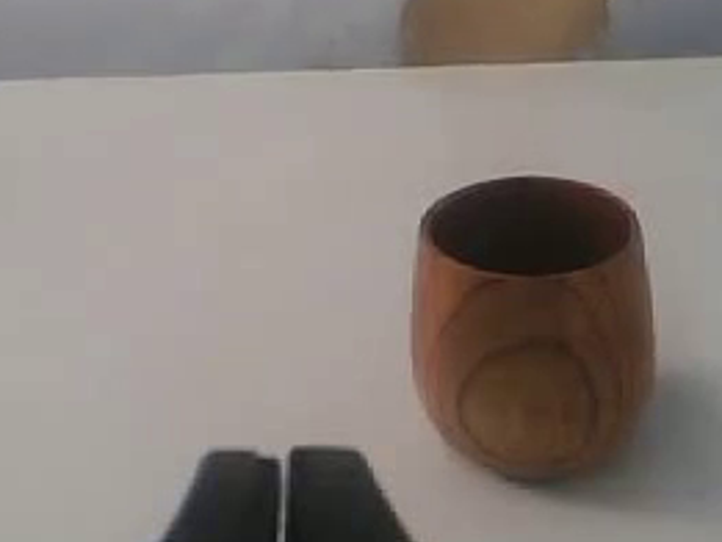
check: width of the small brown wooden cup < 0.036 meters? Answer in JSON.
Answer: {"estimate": false}
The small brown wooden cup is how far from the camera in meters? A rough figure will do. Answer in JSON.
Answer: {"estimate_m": 0.39}
